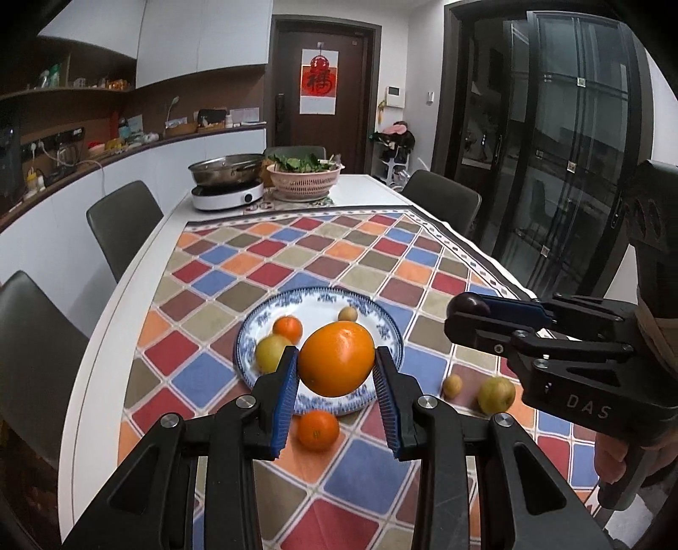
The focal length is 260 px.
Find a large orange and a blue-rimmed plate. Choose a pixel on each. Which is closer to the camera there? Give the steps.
Large orange: at (335, 361), depth: about 9.9 cm
Blue-rimmed plate: at (316, 306), depth: about 39.6 cm
Comparison: 9.9 < 39.6
Closer to the camera: large orange
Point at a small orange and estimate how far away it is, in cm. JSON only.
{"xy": [318, 426], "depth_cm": 21.5}
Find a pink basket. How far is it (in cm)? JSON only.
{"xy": [300, 186], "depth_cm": 74.3}
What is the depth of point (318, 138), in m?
2.122
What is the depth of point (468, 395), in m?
0.278
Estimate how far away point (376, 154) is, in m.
2.152
